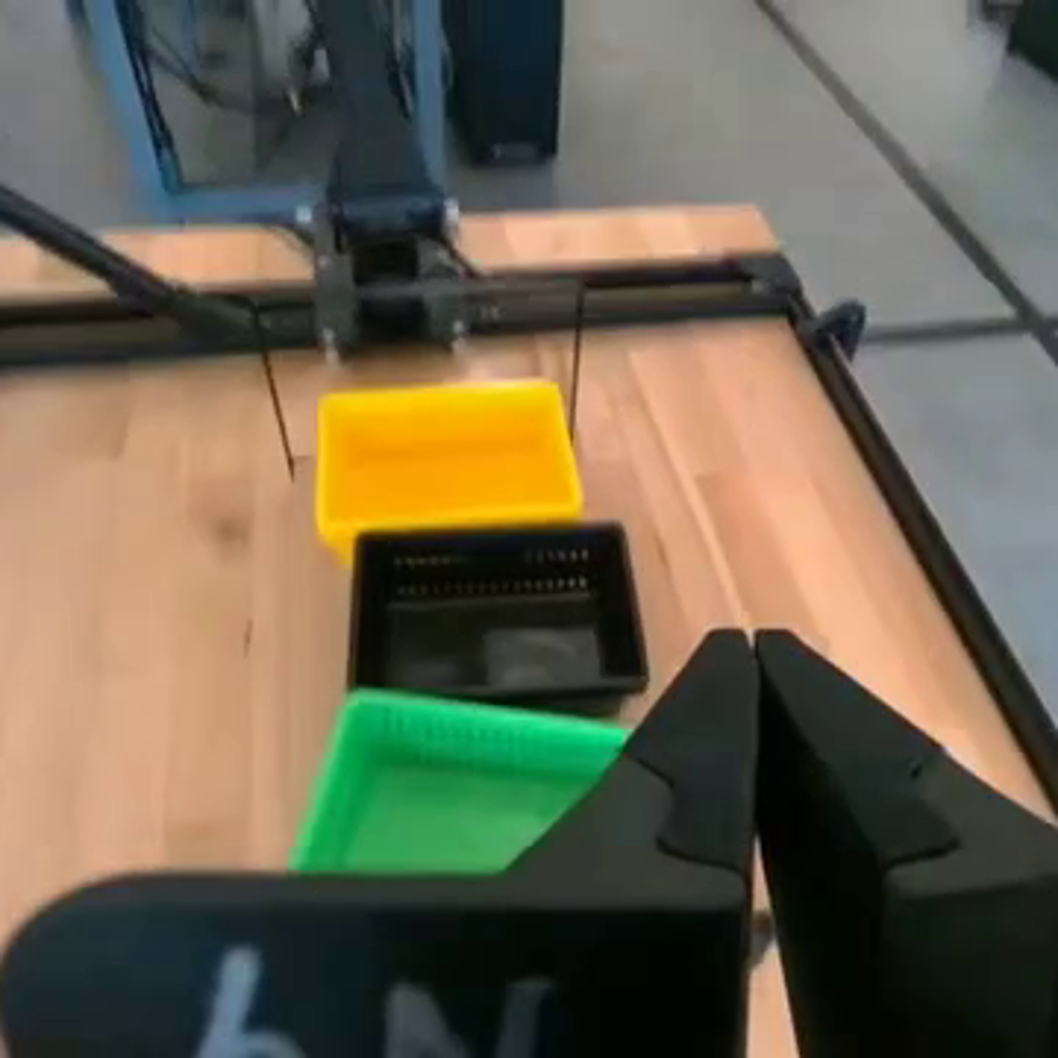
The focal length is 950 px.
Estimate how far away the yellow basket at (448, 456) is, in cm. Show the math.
Physical span ~ 15.5 cm
Edge pixels: (318, 480), (567, 436)
Span in pixels = sqrt((567 - 318)**2 + (480 - 436)**2) = 253 px
Distance from the camera = focal length * physical span / span in pixels = 950 * 15.5 / 253 = 58.2 cm
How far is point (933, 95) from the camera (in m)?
3.142
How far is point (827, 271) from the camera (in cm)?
236.5
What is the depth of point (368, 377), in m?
0.793
